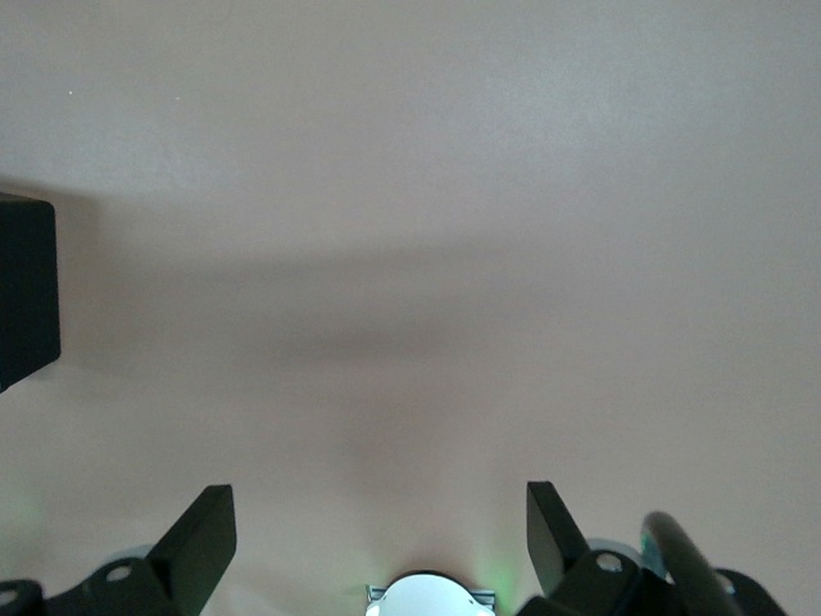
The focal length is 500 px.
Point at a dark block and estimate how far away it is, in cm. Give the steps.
Pixel: (26, 289)
Opposite edges: (30, 198), (30, 374)
Apparent span = 374 - 198 = 176 px
Physical span ≈ 22.6 cm
Depth = focal length · physical span / apparent span = 500 · 22.6 / 176 = 64.2 cm
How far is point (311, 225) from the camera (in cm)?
59.5
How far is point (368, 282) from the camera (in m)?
0.605
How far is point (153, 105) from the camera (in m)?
0.582
